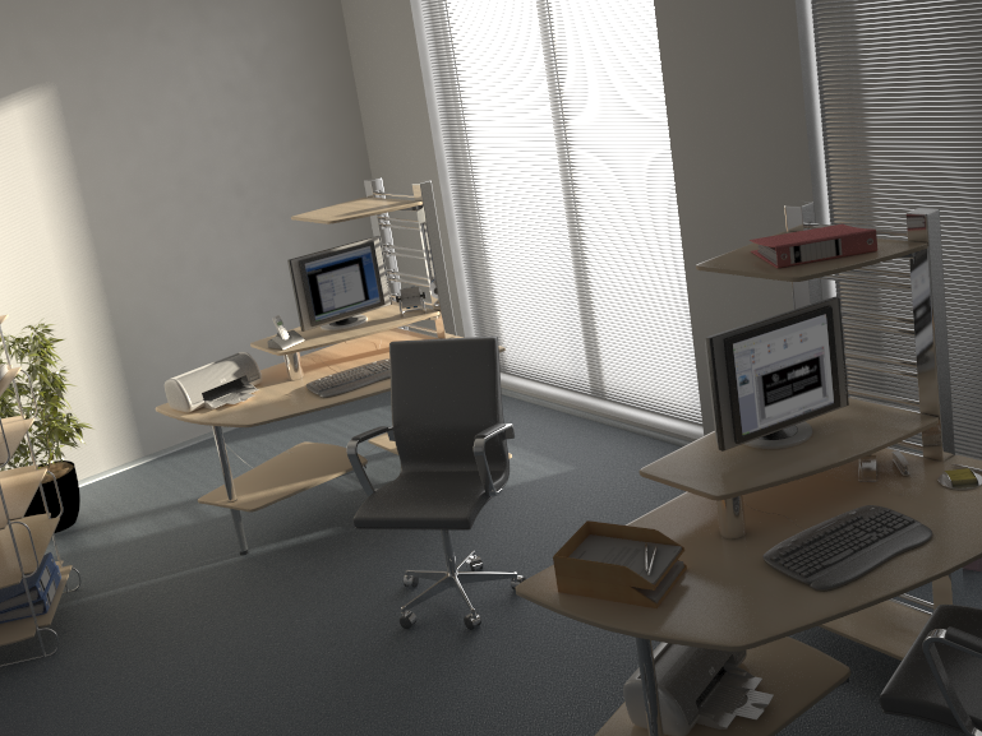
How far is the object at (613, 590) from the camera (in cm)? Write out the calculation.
Edges: (557, 589), (685, 571)
Physical span ~ 37.2 cm
Span in the image = sqrt((685 - 557)**2 + (589 - 571)**2) = 129 px
Focal length ~ 1130 px
Distance from the camera = focal length * physical span / span in the image = 1130 * 37.2 / 129 = 325.9 cm
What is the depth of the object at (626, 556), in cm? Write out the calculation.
Edges: (559, 549), (674, 563)
Physical span ~ 33.4 cm
Span in the image = sqrt((674 - 559)**2 + (563 - 549)**2) = 116 px
Distance from the camera = focal length * physical span / span in the image = 1130 * 33.4 / 116 = 325.4 cm
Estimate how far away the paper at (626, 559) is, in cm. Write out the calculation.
Edges: (570, 553), (670, 566)
Physical span ~ 28.9 cm
Span in the image = sqrt((670 - 570)**2 + (566 - 553)**2) = 101 px
Distance from the camera = focal length * physical span / span in the image = 1130 * 28.9 / 101 = 323.3 cm
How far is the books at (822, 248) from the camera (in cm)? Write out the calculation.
Edges: (755, 253), (877, 233)
Physical span ~ 39.6 cm
Span in the image = sqrt((877 - 755)**2 + (253 - 233)**2) = 124 px
Distance from the camera = focal length * physical span / span in the image = 1130 * 39.6 / 124 = 360.9 cm
